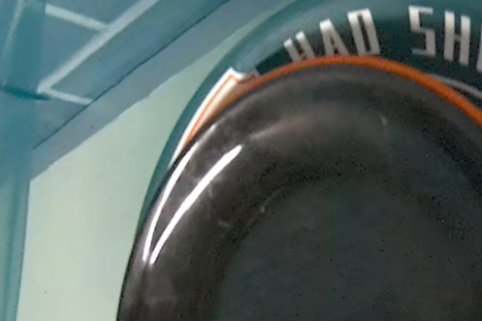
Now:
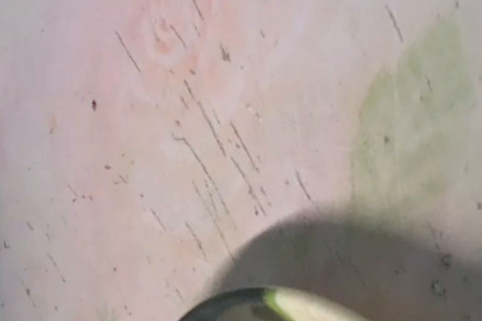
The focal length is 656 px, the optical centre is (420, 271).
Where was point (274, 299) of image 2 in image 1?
out of view
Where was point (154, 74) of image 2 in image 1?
out of view
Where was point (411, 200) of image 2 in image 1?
out of view
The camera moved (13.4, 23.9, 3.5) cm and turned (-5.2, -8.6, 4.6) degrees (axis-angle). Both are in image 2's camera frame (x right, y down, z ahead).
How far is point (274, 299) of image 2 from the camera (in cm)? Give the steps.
Match in image 1: out of view, so can't triangulate
Depth by eye ≈ 14.2 cm
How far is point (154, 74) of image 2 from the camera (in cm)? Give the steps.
Match in image 1: out of view, so can't triangulate
Depth by eye ≈ 19.3 cm
